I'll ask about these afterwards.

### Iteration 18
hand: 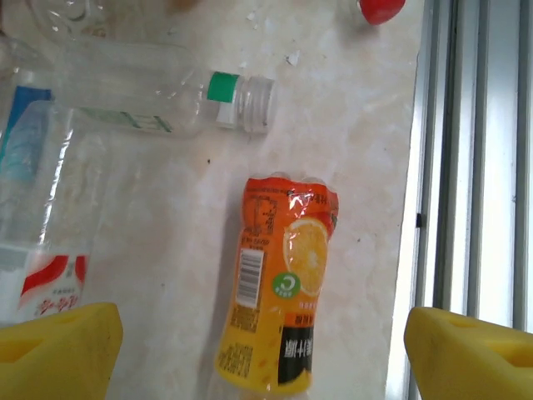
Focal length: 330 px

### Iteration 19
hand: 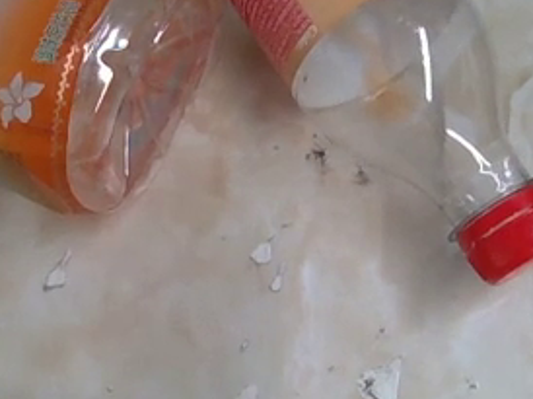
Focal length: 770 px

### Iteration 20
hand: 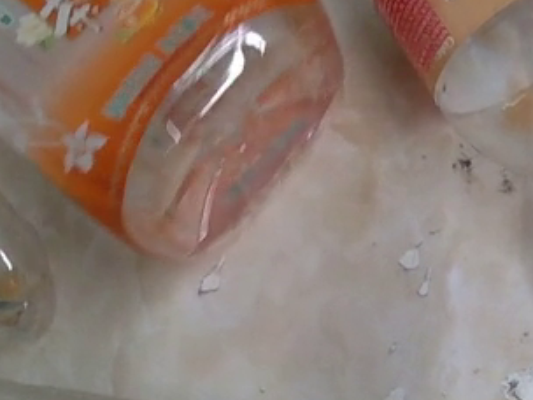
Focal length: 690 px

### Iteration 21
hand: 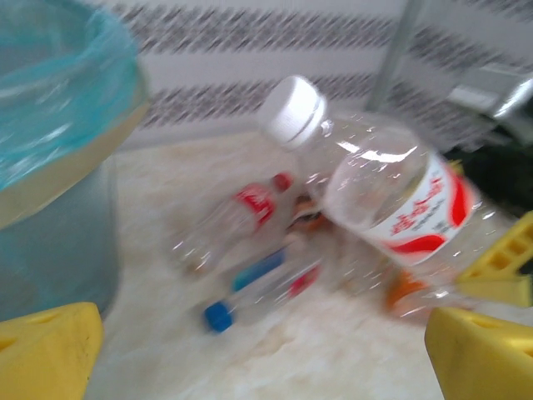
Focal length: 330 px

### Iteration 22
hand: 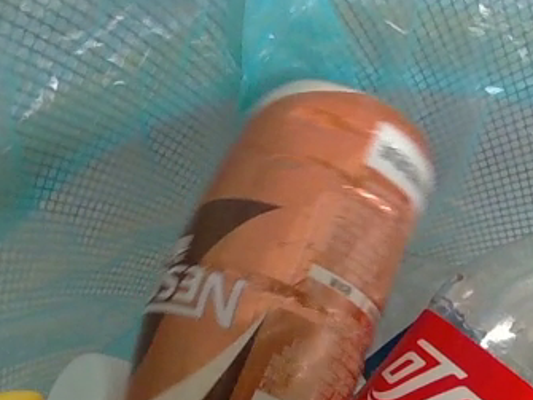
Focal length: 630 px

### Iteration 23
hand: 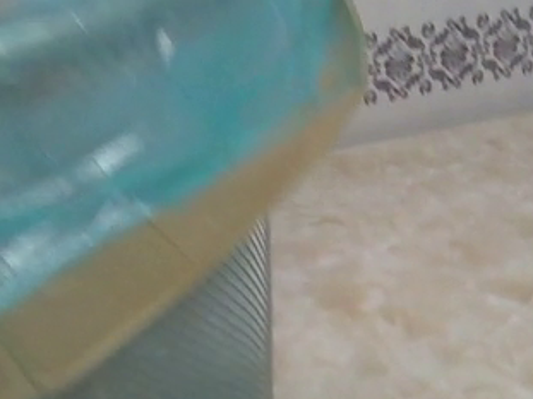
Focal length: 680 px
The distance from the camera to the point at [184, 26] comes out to 0.143 m.
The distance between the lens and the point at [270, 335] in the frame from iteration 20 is 0.241 m.
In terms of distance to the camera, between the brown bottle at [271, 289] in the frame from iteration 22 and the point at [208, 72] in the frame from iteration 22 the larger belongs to the point at [208, 72] in the frame from iteration 22.
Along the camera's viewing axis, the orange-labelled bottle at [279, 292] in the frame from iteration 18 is 0.188 m out.
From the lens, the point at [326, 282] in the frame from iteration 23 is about 0.495 m away.
